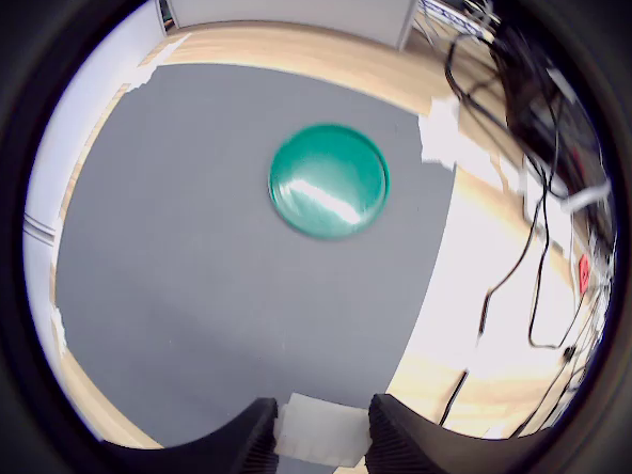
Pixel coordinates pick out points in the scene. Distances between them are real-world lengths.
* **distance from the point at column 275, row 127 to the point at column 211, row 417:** 24.3 centimeters
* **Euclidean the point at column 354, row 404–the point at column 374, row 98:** 25.0 centimeters
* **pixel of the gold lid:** No gold lid in view
